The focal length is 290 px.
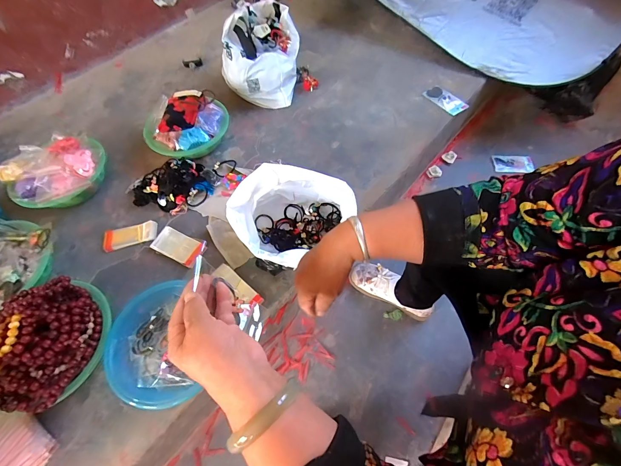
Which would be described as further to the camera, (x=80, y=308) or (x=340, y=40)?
(x=340, y=40)

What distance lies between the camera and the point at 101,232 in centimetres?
75.2

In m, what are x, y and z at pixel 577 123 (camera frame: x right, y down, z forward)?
(1.034, -0.426, 1.122)

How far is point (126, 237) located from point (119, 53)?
0.906 metres

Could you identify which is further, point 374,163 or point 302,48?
point 302,48

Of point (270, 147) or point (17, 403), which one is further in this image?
point (270, 147)

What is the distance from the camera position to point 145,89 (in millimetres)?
1078

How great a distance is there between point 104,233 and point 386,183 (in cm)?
75.7

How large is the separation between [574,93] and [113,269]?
165.1 cm

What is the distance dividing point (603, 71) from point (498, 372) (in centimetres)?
137.6

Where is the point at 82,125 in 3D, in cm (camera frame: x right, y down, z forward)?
(-79.4, -37.4, 100.7)

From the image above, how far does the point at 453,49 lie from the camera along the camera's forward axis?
3.431ft

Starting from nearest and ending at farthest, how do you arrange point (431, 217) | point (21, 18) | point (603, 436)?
point (603, 436), point (431, 217), point (21, 18)

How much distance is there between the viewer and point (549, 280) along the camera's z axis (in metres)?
0.265

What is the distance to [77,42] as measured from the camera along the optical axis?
107.5cm

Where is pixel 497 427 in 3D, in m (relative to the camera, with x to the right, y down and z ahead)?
(0.152, 0.158, 0.236)

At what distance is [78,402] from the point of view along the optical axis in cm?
56.8

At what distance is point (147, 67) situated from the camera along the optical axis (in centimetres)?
123.4

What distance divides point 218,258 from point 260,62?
24.95 inches

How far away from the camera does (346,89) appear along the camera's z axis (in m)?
1.005

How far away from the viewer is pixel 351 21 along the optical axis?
47.33 inches

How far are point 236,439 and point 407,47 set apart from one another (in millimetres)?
1307

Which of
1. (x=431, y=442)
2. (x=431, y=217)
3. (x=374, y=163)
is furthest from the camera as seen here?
(x=374, y=163)
